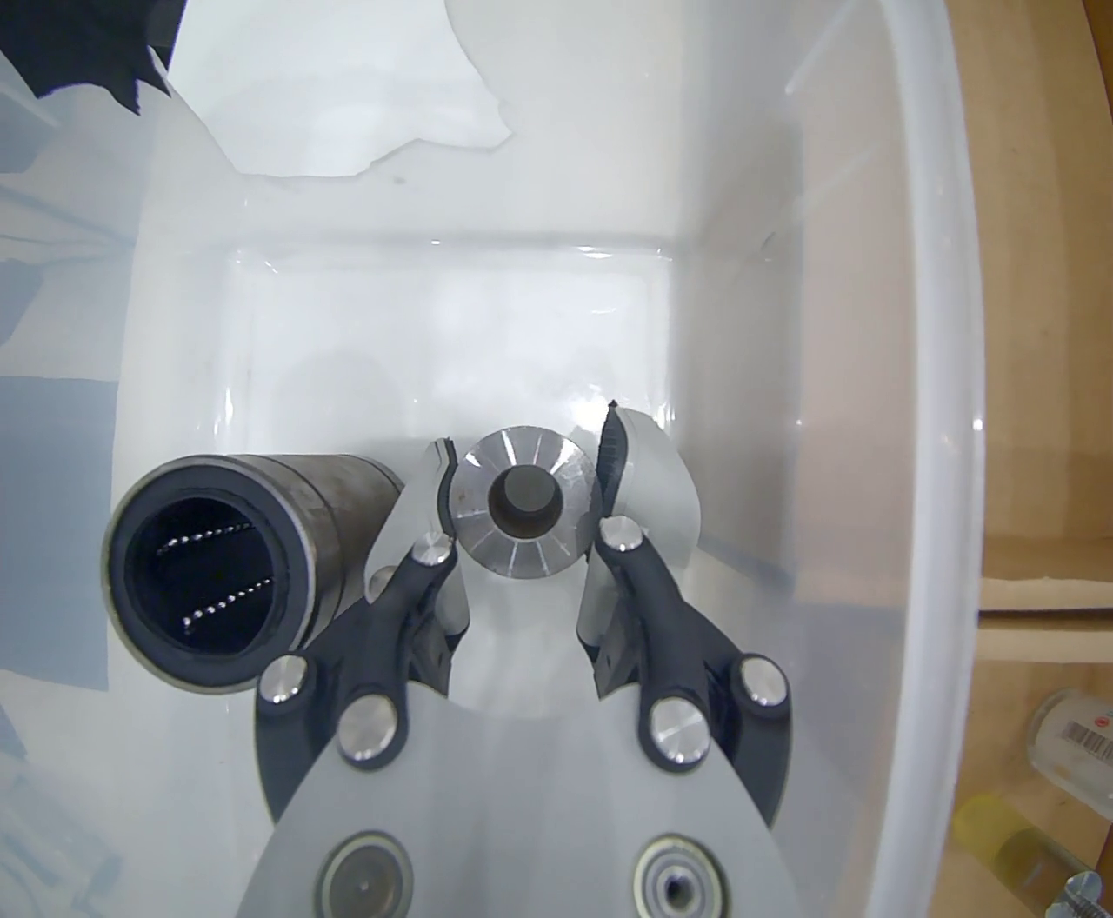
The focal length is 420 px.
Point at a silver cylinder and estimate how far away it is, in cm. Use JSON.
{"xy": [523, 503], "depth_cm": 10.7}
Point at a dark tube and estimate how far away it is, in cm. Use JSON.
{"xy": [216, 566], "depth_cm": 10.9}
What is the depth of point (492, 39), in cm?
8.0
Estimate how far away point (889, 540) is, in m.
0.060
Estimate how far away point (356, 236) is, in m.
0.154
